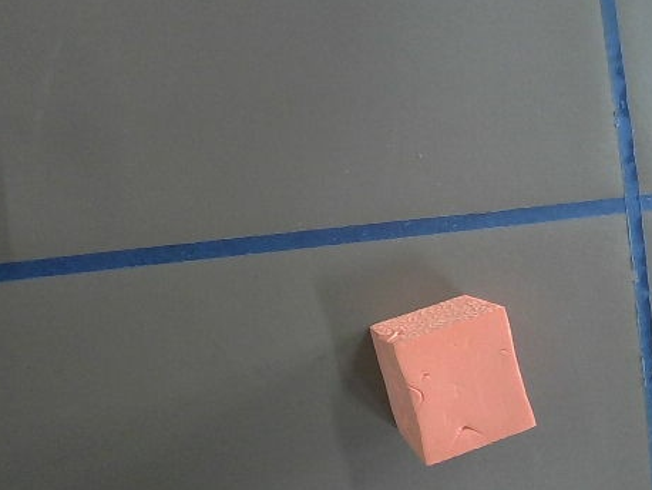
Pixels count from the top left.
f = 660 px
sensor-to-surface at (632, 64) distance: 39.2 cm.
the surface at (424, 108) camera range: 37.7 cm.
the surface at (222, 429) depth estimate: 36.7 cm.
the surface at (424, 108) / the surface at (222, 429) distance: 21.2 cm.
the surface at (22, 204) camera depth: 35.3 cm.
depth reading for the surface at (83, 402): 35.8 cm.
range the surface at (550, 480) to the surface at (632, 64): 25.5 cm.
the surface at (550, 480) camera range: 39.1 cm.
